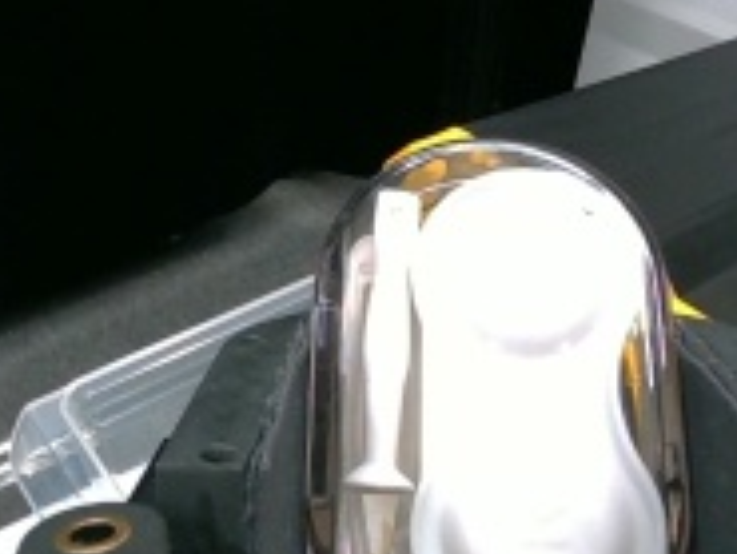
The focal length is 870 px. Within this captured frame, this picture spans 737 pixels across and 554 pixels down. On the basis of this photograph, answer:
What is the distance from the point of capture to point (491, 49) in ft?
4.749

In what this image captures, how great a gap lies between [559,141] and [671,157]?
2.5 cm

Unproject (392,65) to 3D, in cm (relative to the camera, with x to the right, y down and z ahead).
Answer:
(4.6, -38.2, 160.2)

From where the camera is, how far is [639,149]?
19.8cm

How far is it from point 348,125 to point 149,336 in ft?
1.747

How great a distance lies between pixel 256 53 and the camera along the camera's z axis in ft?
4.672

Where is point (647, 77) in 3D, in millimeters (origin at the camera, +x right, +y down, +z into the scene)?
(74, -53, 230)

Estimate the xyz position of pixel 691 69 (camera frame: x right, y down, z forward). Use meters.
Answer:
(0.088, -0.056, 0.235)

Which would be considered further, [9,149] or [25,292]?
[25,292]

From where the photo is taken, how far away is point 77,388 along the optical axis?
16.3 cm

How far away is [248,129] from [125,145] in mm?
218

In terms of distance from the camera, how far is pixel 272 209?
1.901 m

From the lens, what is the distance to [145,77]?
1335mm

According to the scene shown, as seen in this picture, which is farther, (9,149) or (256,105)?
(256,105)

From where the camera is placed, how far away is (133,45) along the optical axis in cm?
129.5

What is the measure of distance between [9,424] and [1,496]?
0.130m

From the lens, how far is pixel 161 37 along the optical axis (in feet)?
4.300

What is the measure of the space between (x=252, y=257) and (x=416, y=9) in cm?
58.1

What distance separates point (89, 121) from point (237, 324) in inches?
48.44

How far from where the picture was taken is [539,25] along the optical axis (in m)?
1.442
